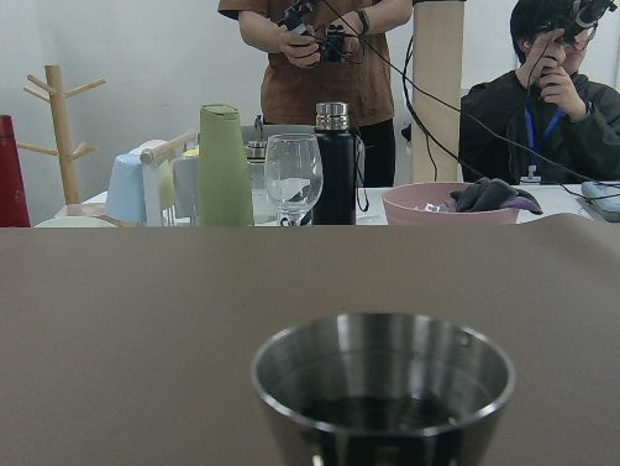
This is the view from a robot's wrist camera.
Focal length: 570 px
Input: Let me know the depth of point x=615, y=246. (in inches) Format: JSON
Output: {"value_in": 22.1}
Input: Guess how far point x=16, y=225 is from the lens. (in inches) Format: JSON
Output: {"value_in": 32.2}
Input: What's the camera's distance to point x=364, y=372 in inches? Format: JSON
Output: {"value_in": 8.1}
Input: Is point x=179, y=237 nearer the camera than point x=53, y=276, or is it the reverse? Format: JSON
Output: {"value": "point x=53, y=276"}
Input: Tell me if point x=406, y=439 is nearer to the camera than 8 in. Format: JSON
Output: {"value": true}
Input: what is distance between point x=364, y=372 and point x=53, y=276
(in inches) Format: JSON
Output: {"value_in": 16.3}
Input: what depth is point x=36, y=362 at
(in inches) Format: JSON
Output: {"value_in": 14.9}
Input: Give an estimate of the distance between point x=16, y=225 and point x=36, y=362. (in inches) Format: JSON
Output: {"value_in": 20.0}
